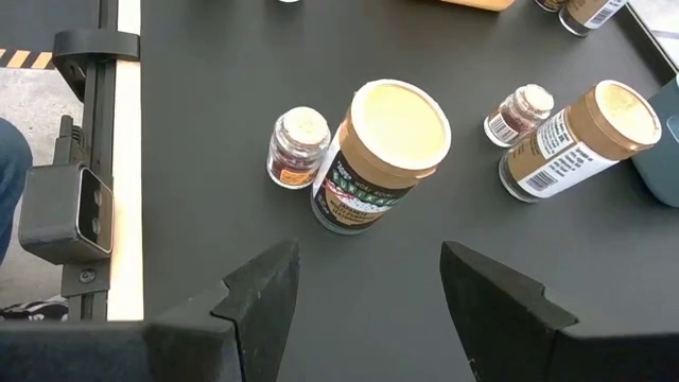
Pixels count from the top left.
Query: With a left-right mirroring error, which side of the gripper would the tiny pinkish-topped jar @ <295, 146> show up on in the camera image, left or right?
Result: right
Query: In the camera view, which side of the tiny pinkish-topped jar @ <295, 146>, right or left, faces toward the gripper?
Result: right
